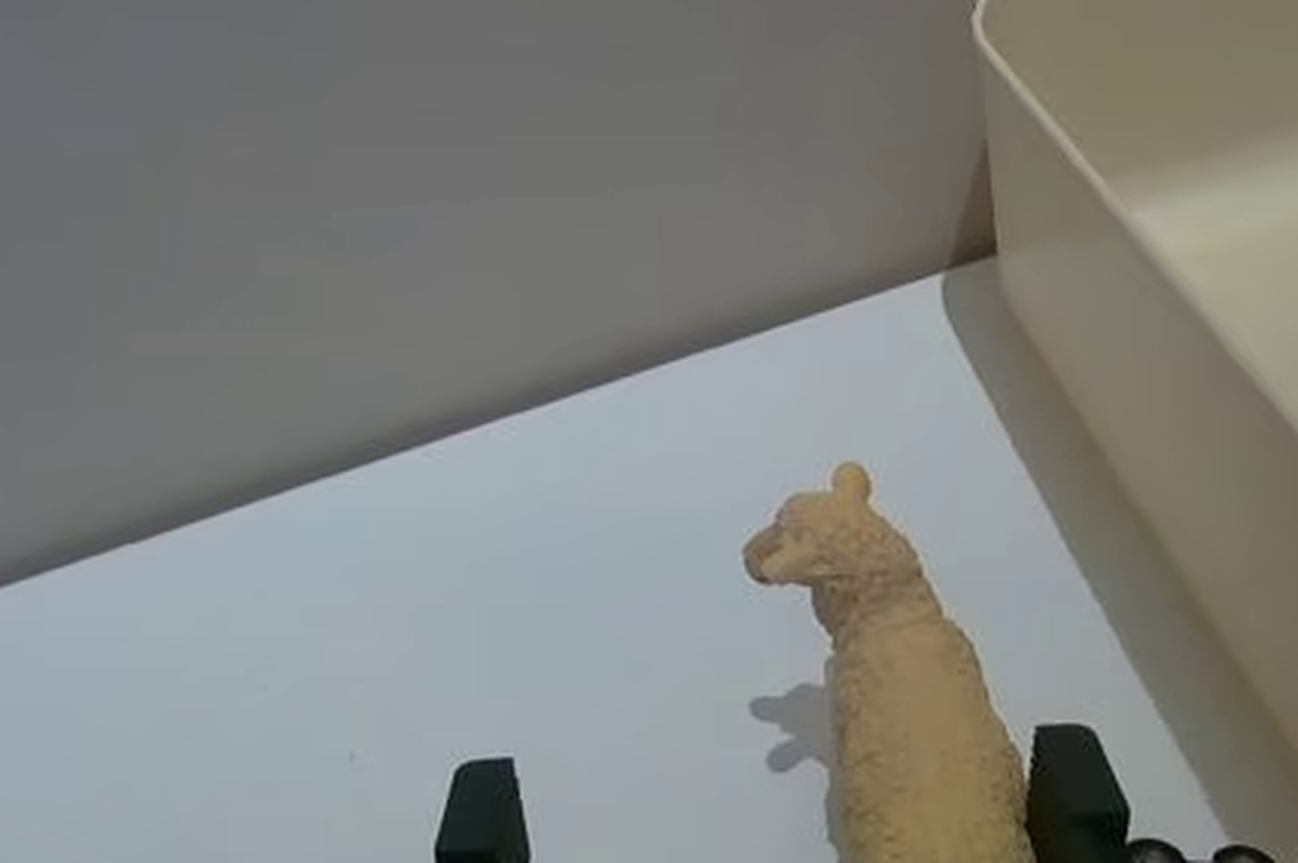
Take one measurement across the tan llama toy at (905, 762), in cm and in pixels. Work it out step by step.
Real size ~ 2.7 cm
Endpoints: (830, 782), (1006, 736)
Size in pixels = sqrt((1006 - 830)**2 + (782 - 736)**2) = 182 px
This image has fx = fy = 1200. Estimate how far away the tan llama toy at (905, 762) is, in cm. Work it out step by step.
Distance = focal length * real size / size in pixels = 1200 * 2.7 / 182 = 17.8 cm
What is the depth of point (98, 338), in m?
0.28
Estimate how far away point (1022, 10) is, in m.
0.28
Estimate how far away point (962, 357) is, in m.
0.32
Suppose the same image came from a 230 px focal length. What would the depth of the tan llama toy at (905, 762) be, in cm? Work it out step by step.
Distance = focal length * real size / size in pixels = 230 * 2.7 / 182 = 3.4 cm
